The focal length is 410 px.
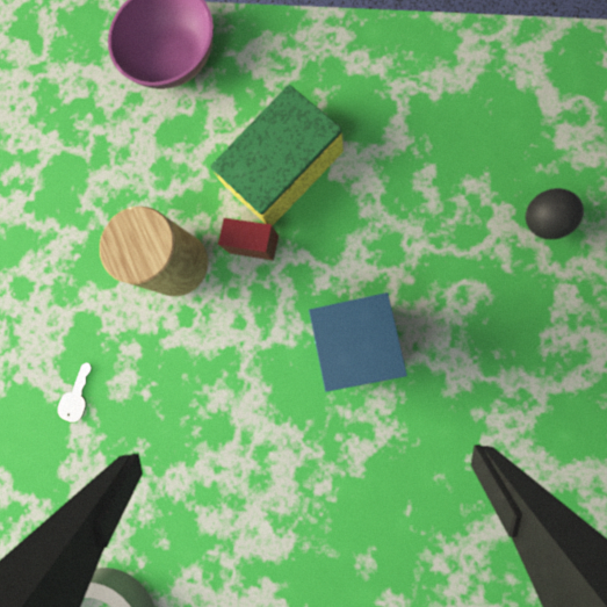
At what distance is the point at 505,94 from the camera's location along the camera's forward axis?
360 millimetres

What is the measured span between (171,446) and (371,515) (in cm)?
18.1

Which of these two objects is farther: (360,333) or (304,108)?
(304,108)

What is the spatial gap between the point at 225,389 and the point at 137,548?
0.511ft

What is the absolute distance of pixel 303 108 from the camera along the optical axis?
344mm

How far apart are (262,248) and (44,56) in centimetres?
33.0

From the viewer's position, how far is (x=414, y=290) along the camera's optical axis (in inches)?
13.77

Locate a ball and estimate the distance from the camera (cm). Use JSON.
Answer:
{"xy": [554, 214], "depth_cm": 30.5}

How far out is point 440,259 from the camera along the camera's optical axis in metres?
0.35

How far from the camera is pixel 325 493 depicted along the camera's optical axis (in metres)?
0.34

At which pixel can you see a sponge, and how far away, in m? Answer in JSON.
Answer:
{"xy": [280, 154], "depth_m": 0.342}

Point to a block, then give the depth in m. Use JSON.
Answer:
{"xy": [356, 342], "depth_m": 0.276}

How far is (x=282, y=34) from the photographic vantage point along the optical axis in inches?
15.67

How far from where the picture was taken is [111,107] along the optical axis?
0.41 metres

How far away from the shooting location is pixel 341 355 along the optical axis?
276 millimetres

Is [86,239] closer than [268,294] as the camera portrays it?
No

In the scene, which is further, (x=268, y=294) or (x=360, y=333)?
(x=268, y=294)

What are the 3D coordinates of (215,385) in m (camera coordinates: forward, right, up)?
(0.364, -0.078, -0.073)

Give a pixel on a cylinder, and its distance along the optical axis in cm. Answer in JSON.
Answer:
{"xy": [152, 252], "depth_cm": 31.1}

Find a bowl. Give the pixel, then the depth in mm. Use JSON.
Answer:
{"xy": [161, 36], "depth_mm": 412}

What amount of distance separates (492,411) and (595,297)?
0.407 feet

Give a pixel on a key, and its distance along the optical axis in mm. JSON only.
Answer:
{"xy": [76, 398], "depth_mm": 378}

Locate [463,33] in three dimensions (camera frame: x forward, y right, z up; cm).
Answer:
(37.2, 14.5, 24.5)
